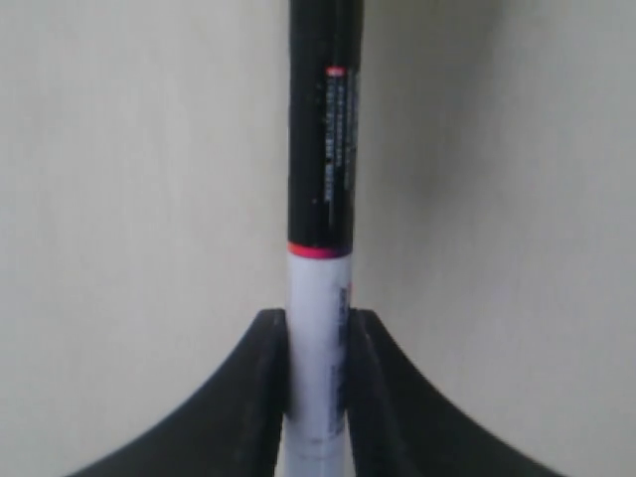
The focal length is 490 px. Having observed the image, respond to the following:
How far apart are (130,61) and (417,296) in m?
0.117

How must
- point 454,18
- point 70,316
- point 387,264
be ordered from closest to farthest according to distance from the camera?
1. point 454,18
2. point 387,264
3. point 70,316

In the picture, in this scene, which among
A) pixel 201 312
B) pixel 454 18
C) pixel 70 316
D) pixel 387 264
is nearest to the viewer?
pixel 454 18

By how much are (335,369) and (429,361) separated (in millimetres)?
55

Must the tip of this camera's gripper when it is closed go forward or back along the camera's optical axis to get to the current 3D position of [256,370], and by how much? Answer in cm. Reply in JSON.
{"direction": "back", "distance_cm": 3.3}

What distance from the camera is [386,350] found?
9.5 cm

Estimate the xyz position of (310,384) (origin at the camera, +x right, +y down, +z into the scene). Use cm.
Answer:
(-0.1, 3.6, 10.6)

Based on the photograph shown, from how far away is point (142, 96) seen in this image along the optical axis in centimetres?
16.0

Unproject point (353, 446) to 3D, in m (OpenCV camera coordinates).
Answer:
(0.008, 0.048, 0.102)

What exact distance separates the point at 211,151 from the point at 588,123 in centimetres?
10.6

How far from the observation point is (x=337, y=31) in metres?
0.089

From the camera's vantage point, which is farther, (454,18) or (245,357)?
(454,18)

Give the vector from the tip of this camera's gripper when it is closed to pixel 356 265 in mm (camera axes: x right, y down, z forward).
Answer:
(11, -17, 31)

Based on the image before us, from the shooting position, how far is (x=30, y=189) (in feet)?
0.618

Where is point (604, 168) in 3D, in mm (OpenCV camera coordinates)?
(70, -12, 120)

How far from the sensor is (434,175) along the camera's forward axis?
135 mm

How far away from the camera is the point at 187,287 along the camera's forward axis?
17.5cm

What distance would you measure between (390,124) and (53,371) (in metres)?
0.180

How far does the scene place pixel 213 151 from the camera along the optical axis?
157mm

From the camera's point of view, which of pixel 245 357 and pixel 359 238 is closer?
pixel 245 357

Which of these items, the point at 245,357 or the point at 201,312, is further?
the point at 201,312

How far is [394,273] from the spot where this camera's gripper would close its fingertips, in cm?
3.8

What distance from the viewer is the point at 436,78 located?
5.02 inches

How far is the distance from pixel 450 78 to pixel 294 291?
0.069 metres

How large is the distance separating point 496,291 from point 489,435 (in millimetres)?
73

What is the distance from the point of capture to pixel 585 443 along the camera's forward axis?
0.141m

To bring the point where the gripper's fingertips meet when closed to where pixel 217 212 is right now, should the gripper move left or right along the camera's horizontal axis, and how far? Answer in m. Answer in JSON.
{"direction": "left", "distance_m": 0.035}
